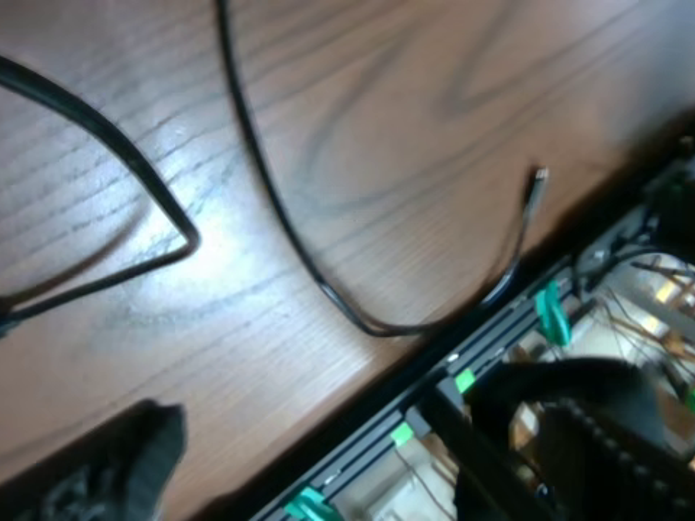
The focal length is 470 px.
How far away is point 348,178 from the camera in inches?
9.33

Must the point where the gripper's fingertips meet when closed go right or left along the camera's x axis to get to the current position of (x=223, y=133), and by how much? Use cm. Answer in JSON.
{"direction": "left", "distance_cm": 5.3}

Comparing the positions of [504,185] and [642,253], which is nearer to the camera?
[504,185]

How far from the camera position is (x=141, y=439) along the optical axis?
8.4 centimetres

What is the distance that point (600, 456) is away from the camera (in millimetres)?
75

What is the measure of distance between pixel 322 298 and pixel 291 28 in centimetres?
14.2

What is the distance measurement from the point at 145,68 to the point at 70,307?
10.1 centimetres

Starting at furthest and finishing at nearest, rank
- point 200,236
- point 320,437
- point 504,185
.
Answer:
point 320,437 > point 504,185 > point 200,236

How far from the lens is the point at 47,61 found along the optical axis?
0.152 m

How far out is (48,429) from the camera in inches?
8.70

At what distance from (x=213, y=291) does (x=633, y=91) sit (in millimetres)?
319

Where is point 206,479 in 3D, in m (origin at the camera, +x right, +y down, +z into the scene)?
(-0.089, 0.138, 0.298)

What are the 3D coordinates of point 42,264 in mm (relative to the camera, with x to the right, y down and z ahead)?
(-116, 1, 183)

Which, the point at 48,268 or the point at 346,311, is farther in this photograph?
the point at 346,311

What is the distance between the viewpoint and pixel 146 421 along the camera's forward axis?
0.086 meters

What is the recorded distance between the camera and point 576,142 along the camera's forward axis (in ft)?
1.060

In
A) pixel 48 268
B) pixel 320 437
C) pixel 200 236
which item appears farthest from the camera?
pixel 320 437

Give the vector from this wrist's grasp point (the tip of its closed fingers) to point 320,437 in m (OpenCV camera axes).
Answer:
(-0.021, 0.091, 0.237)

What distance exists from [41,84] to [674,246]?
0.413 metres

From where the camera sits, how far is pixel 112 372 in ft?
0.731

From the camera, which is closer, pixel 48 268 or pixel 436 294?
pixel 48 268

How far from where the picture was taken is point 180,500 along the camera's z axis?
0.967 ft

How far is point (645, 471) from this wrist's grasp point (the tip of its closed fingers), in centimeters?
5.0

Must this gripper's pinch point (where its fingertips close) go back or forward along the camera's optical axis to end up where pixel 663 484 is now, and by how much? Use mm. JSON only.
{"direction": "back", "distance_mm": 35}

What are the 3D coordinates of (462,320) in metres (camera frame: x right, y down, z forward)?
(0.087, 0.045, 0.352)

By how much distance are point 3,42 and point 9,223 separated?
2.39 inches

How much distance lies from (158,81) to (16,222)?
7.1 centimetres
